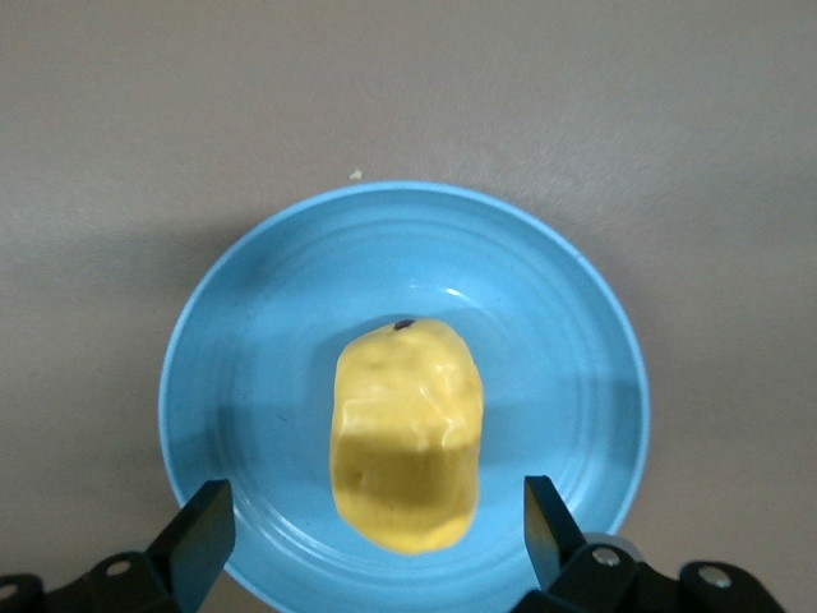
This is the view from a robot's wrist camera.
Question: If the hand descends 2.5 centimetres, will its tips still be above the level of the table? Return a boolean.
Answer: true

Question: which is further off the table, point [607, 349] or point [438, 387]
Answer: point [438, 387]

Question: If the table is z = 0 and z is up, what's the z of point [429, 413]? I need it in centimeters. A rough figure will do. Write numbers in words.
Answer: five centimetres

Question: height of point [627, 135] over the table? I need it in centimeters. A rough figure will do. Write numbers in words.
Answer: zero centimetres

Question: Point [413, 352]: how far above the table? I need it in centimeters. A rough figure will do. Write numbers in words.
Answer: four centimetres

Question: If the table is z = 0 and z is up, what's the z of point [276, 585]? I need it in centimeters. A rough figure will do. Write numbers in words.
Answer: two centimetres

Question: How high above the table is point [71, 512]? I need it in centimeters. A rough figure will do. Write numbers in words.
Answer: zero centimetres

